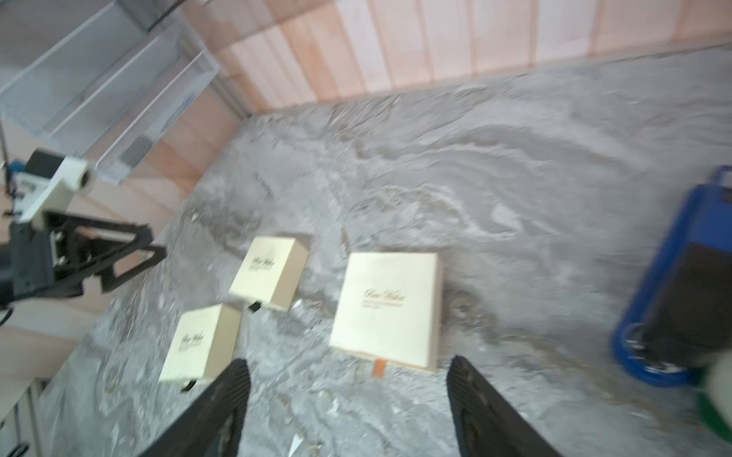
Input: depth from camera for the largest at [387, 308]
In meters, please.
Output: 0.248 meters
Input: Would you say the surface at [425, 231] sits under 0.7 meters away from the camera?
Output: yep
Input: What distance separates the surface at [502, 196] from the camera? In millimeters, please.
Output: 297 millimeters
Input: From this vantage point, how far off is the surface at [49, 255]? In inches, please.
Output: 8.8 inches
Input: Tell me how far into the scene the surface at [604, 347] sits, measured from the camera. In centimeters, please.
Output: 20.6 centimeters
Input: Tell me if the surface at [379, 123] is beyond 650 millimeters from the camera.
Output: nope
